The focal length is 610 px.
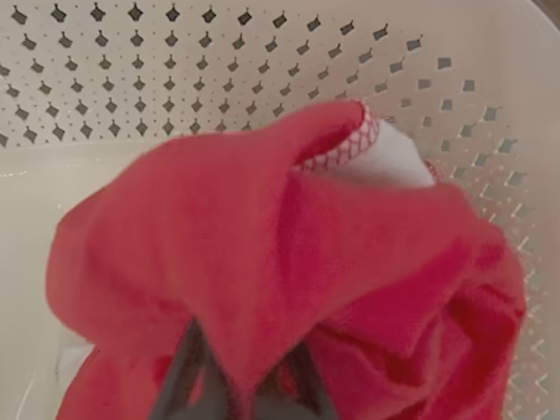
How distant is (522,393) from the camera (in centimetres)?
21.1

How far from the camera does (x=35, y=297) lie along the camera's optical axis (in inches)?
10.37

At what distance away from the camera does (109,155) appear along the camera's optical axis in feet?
0.913

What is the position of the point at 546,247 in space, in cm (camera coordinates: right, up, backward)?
(8.9, -1.3, -20.5)

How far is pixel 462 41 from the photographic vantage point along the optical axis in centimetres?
20.7

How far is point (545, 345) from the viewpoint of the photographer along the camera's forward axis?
0.670 ft

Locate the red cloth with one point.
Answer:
[276, 279]

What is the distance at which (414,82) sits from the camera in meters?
0.230

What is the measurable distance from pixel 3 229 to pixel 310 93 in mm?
147

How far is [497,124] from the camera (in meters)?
0.214

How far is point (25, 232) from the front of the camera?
10.52 inches

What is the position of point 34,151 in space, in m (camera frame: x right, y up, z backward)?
(-0.110, 0.026, -0.269)
